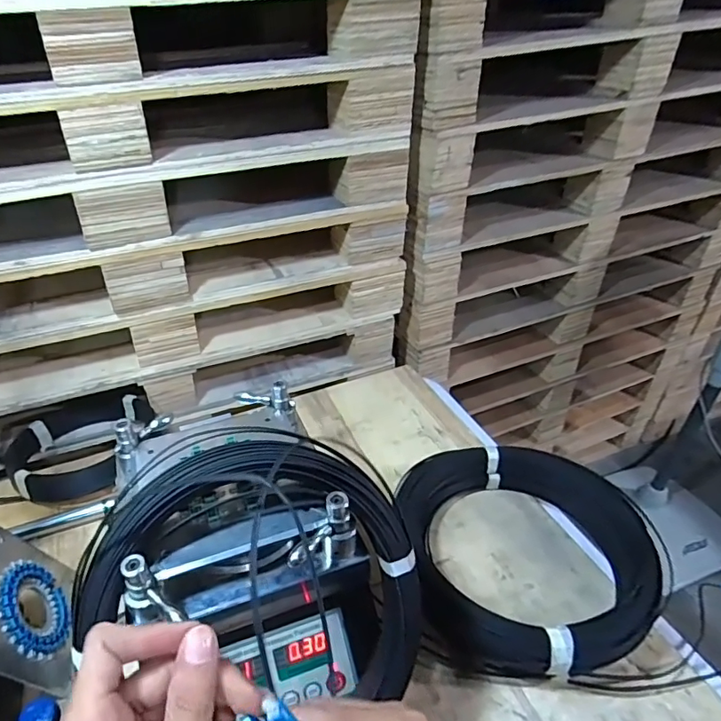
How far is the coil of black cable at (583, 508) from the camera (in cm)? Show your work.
Opposite edges: (415, 560), (660, 560)
True size: about 32.0 cm
Apparent size = 660 - 415 = 245 px
Focal length: about 510 px
Depth = focal length * true size / apparent size = 510 * 32.0 / 245 = 66.6 cm
